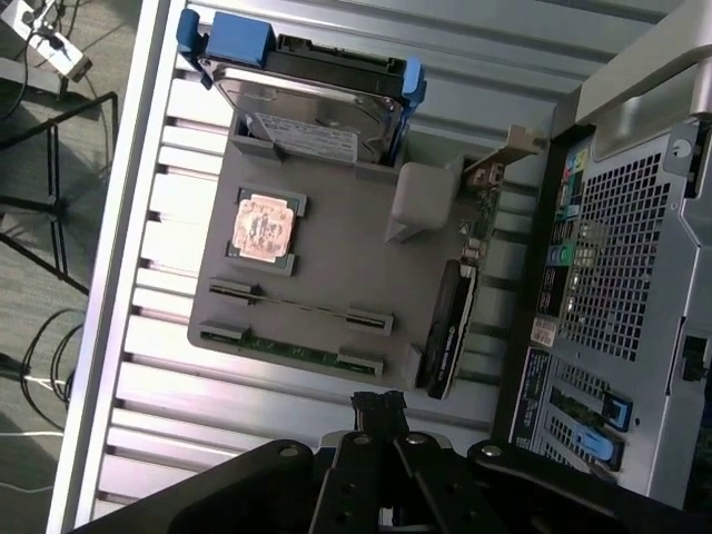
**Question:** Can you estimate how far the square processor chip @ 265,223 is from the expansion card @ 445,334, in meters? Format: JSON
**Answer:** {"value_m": 0.160}

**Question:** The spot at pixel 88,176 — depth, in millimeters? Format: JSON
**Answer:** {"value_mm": 1185}

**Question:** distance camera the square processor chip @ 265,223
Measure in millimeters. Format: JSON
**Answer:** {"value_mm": 338}

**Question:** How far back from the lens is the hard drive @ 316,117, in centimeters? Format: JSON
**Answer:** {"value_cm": 24.1}

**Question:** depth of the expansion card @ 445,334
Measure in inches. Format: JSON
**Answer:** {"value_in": 11.1}

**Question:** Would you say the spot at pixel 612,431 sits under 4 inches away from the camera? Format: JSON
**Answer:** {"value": false}

